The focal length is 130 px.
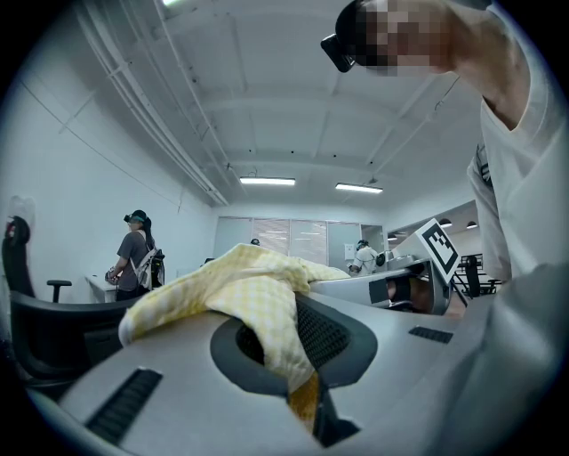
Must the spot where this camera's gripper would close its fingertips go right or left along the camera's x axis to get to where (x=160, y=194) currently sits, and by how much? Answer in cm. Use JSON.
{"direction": "left", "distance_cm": 220.2}

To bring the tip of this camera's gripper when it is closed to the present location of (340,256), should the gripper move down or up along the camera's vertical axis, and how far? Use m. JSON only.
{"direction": "down", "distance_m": 0.761}

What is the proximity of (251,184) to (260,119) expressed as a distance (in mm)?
2008

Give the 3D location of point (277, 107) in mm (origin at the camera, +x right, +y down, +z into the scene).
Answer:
(-118, -2074, 1888)

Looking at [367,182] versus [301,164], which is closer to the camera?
[367,182]

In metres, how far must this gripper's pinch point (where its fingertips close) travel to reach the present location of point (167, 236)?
2.917

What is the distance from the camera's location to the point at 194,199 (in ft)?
9.369

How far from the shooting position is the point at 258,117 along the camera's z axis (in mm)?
2088

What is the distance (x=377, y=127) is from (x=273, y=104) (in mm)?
2046

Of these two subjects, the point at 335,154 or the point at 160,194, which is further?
the point at 335,154

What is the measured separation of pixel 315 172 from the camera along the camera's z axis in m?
3.496

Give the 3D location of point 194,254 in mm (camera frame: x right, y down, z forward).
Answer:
(-2148, 660, 2822)

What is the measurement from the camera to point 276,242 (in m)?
3.571

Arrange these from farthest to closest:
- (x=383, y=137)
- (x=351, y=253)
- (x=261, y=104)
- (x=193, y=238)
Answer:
(x=351, y=253)
(x=193, y=238)
(x=383, y=137)
(x=261, y=104)

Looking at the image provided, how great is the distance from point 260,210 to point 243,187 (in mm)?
845

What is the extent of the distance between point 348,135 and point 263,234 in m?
3.116

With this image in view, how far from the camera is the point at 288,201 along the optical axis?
3.856m

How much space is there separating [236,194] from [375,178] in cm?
358.0

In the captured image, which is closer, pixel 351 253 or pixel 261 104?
pixel 261 104

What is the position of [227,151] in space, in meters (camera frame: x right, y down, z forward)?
(-1.427, -1.858, 2.951)

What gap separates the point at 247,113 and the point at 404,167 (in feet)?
13.738

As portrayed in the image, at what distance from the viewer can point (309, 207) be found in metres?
3.843

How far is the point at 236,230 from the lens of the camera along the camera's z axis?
11.780 feet

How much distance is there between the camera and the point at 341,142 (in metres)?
2.557

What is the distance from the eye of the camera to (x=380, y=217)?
150.61 inches

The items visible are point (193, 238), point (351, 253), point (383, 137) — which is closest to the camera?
point (383, 137)

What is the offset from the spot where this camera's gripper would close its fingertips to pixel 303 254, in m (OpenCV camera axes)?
(0.498, 0.687, 3.413)
